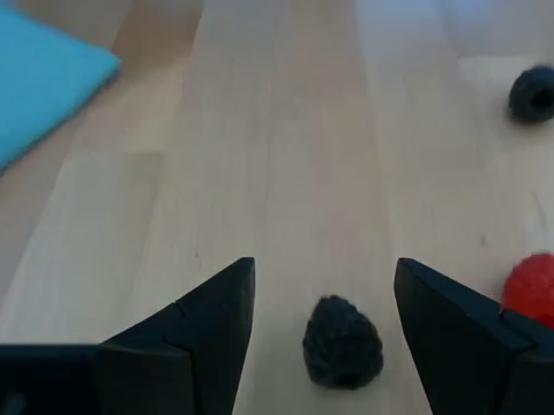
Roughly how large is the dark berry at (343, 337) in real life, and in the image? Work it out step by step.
True span: about 2.7 cm
Opposite edges: (343, 297), (343, 389)
Apparent span = 389 - 297 = 92 px
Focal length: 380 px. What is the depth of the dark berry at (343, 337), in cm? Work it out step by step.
Distance from the camera = focal length * true span / apparent span = 380 * 2.7 / 92 = 11.2 cm
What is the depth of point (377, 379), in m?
0.115
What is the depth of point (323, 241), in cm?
14.1
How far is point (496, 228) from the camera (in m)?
0.139
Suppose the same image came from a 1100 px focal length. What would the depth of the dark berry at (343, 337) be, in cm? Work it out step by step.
Distance from the camera = focal length * true span / apparent span = 1100 * 2.7 / 92 = 32.3 cm
